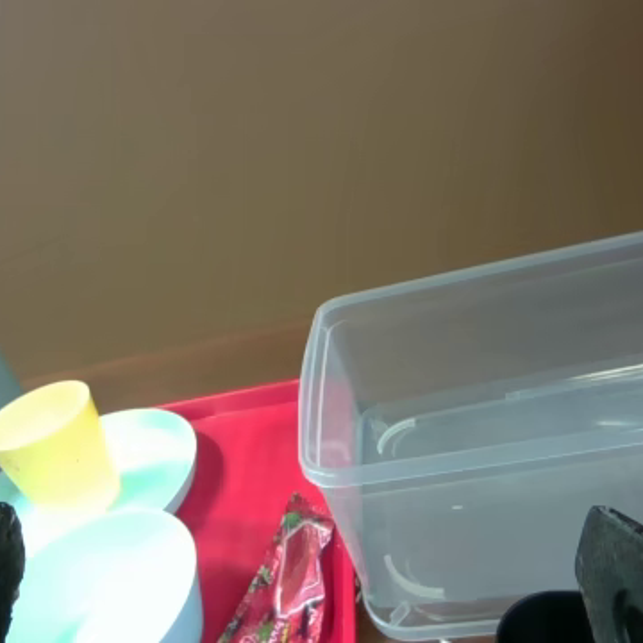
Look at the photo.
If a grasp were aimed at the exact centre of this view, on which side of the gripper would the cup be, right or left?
Left
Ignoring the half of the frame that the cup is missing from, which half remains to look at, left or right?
Left
